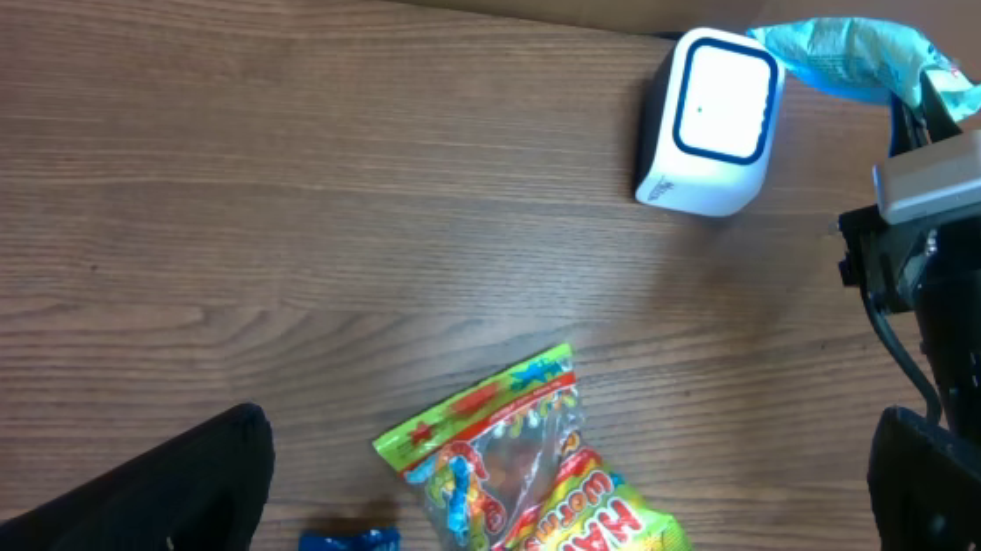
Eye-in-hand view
Compared with the fingertips, the Haribo bag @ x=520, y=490 sits off to the side by 2.7 centimetres to the left.
The white barcode scanner is at a depth of 41.6 centimetres.
Along the tool axis, the Haribo bag sits beyond the tool tip by 18.1 centimetres.
In the gripper's camera frame, the direction toward the Haribo bag is down.
I need to move sideways to line up with the white barcode scanner, and the move is 10.5 centimetres to the right.
